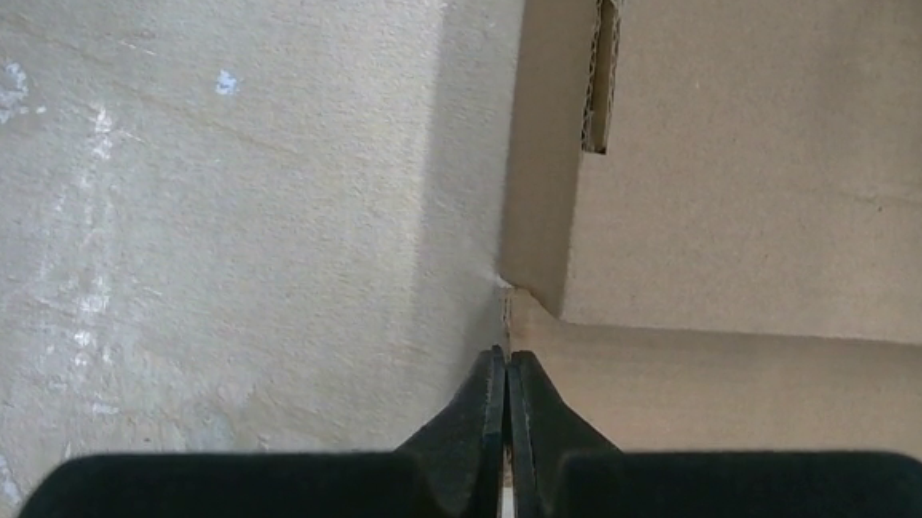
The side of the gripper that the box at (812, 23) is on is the right.
